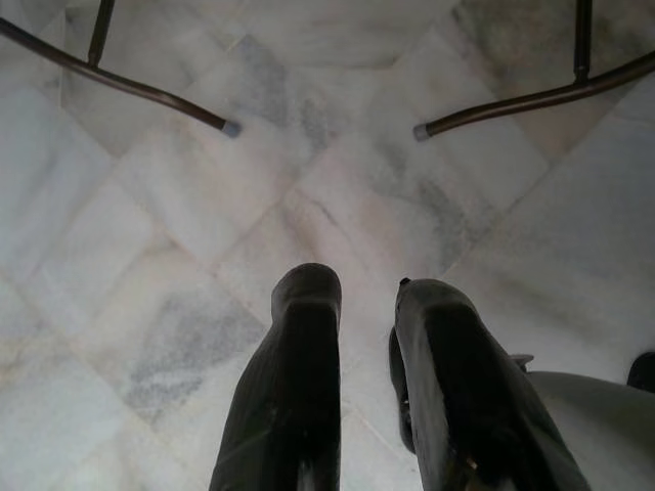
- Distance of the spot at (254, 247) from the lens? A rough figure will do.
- 68 cm from the camera.
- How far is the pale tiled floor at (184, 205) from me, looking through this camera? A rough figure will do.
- About 71 cm.
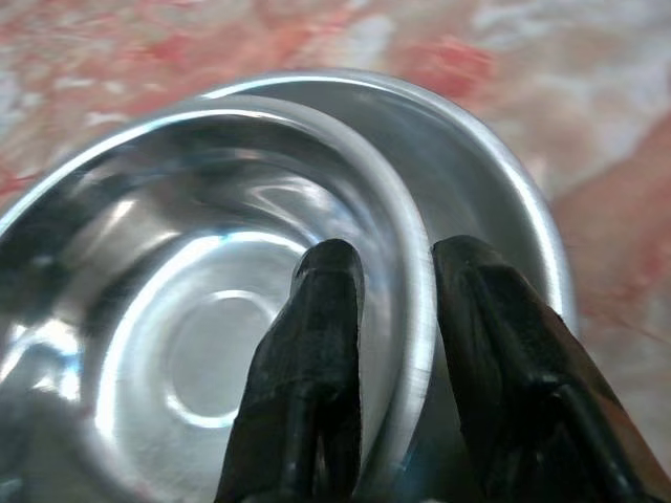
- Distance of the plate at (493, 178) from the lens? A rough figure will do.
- 13 cm from the camera.
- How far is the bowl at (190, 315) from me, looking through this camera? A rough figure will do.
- About 15 cm.
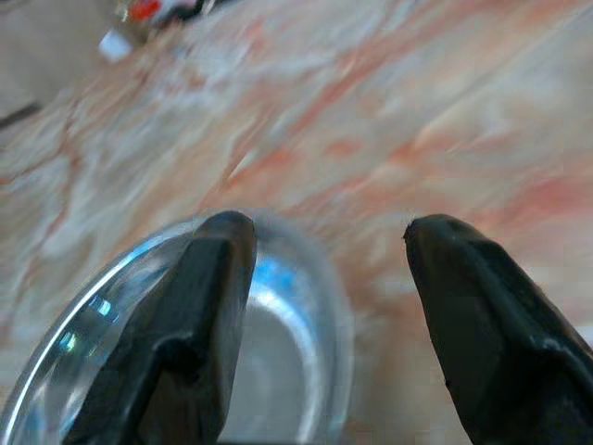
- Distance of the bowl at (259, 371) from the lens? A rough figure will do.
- 15 cm from the camera.
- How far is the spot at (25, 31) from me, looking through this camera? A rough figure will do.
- About 86 cm.
